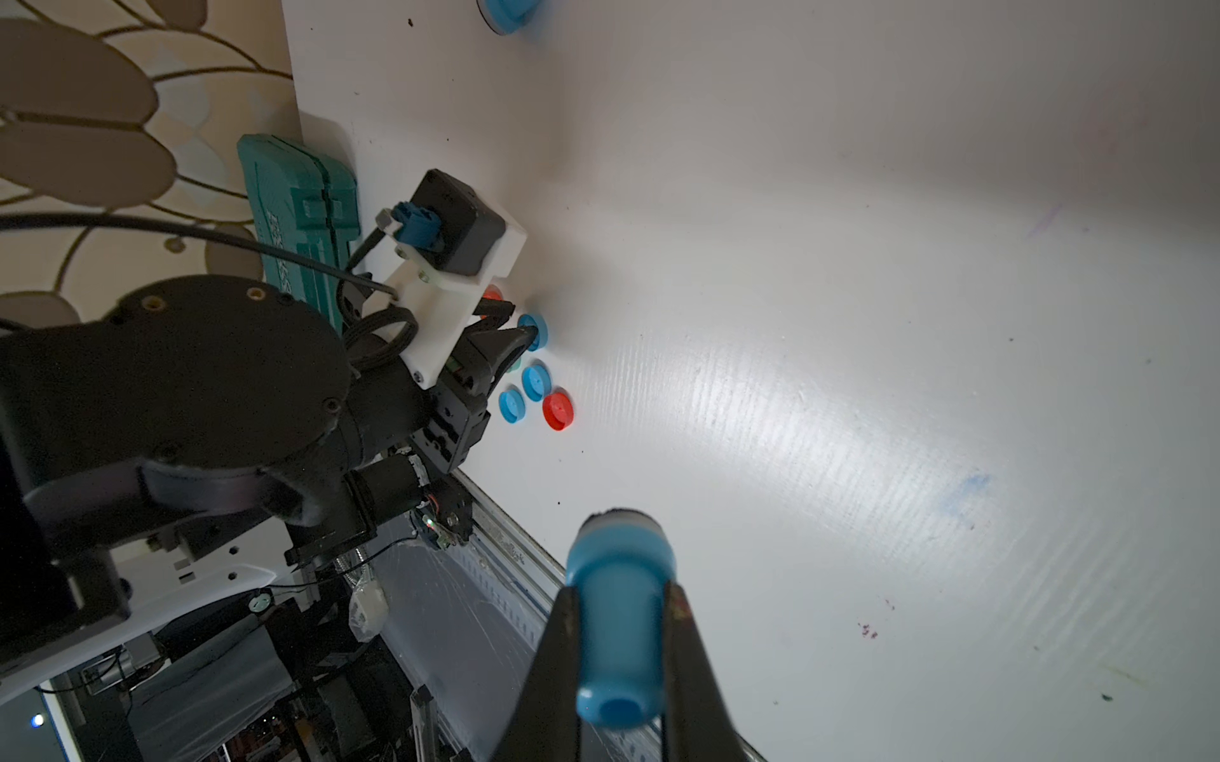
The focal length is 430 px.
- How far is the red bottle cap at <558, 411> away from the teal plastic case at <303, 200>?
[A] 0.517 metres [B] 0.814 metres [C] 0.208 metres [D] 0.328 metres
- [D] 0.328 metres
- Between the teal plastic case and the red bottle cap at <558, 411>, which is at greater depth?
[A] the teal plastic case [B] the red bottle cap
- [A] the teal plastic case
